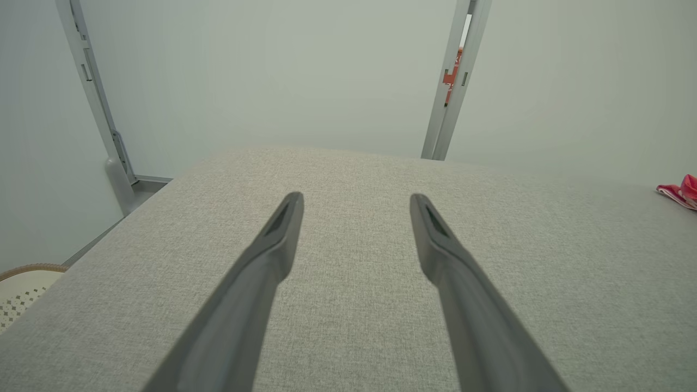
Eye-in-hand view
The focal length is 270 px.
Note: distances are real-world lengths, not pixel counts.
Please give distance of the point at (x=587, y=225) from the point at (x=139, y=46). 105.0 centimeters
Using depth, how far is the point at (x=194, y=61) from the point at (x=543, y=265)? 87.6 centimeters
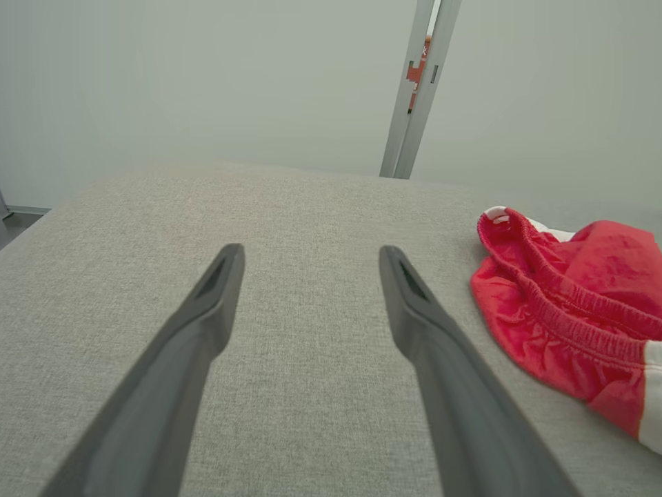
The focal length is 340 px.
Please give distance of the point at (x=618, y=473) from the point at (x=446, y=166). 70.9 centimeters
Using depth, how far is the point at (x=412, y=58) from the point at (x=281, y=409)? 71.2 centimeters
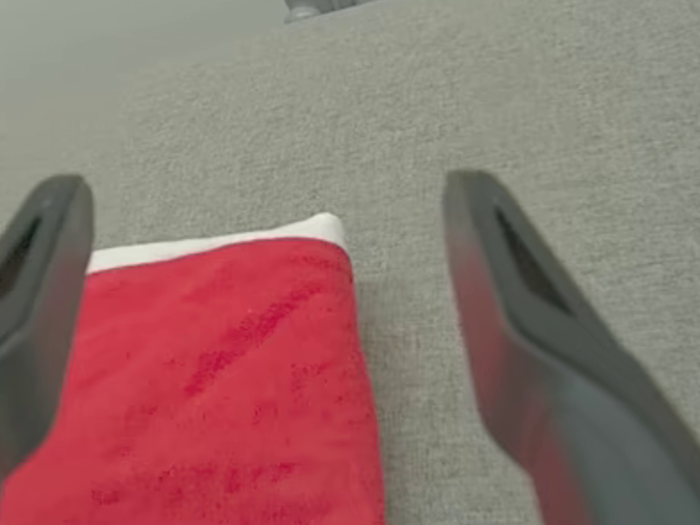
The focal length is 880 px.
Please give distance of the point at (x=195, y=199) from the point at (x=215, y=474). 15.6 centimeters
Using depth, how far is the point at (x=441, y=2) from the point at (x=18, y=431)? 37.1 centimeters
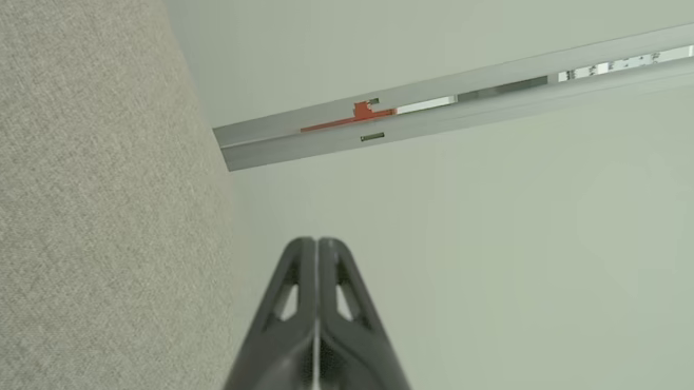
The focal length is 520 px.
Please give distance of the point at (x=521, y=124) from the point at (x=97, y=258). 64.8 centimeters
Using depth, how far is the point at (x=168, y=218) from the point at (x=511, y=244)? 65.5 centimeters
